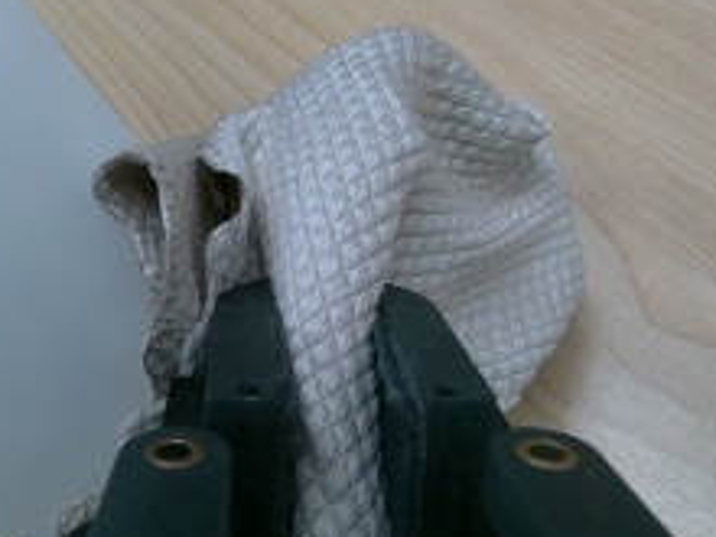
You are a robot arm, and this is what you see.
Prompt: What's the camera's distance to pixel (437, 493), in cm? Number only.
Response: 7.4

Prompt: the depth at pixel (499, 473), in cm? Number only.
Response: 6.7

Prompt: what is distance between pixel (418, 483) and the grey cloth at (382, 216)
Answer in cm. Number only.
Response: 3.5

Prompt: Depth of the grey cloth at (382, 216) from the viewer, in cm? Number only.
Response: 9.3

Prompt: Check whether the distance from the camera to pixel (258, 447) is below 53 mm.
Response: No

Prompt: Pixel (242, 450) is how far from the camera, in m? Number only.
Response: 0.072

